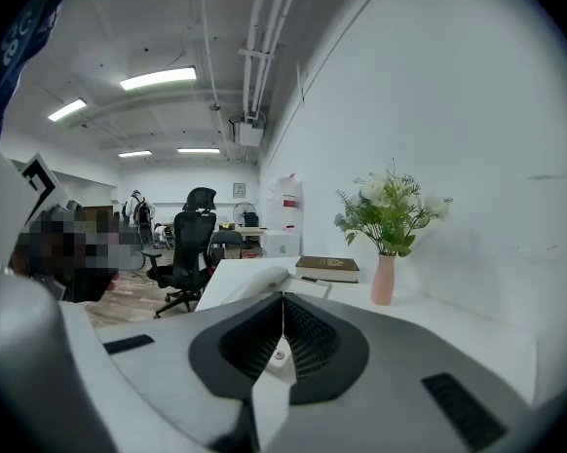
depth offset the point at 336,184 relative to the point at 319,307:
69 cm
the point at 255,241 distance from lens:
514 cm
viewer distance to the point at 264,281:
30 cm
camera-to-point at 286,272 distance:
35 cm
the point at 416,193 distance from lens:
21 cm
